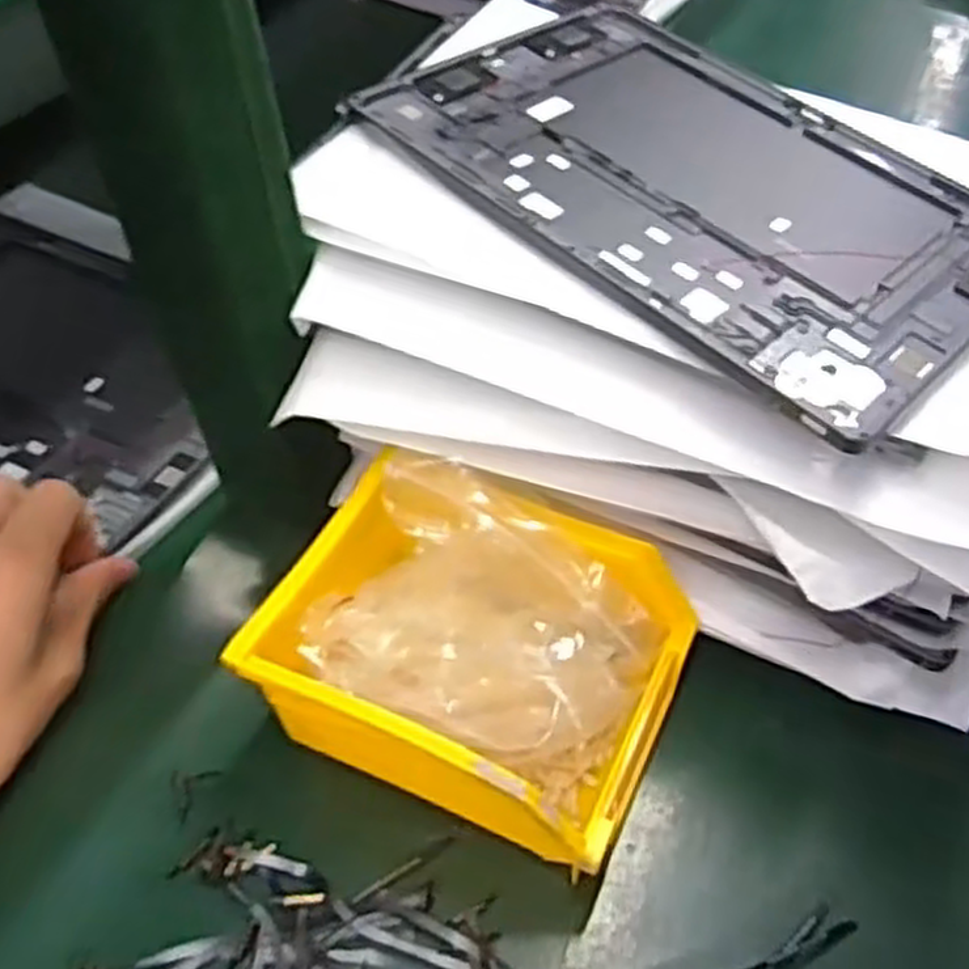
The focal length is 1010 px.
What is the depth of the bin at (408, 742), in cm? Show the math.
Edges: (236, 631), (626, 820)
Real size ≈ 16.1 cm
Size in the image = √((626 - 236)² + (820 - 631)²) = 433 px
Depth = focal length · real size / size in the image = 1010 · 16.1 / 433 = 37.6 cm
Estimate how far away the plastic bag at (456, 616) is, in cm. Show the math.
Edges: (315, 606), (596, 778)
Real size ≈ 12.4 cm
Size in the image = √((596 - 315)² + (778 - 606)²) = 329 px
Depth = focal length · real size / size in the image = 1010 · 12.4 / 329 = 38.1 cm
